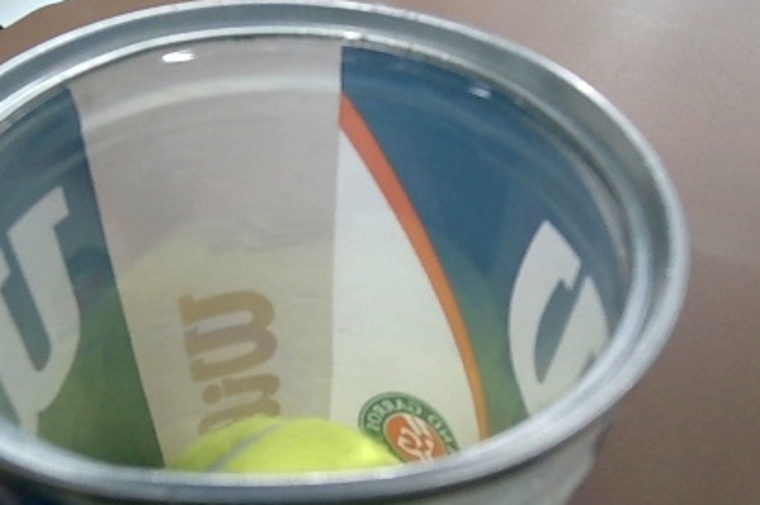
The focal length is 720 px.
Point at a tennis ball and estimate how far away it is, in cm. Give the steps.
Location: (262, 444)
Edge pixels: (194, 444), (381, 444)
Apparent span = 381 - 194 = 187 px
Actual span: about 4.5 cm
Depth = focal length * actual span / apparent span = 720 * 4.5 / 187 = 17.3 cm
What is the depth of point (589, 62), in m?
0.55
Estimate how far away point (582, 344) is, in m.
0.11
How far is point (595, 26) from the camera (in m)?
0.60
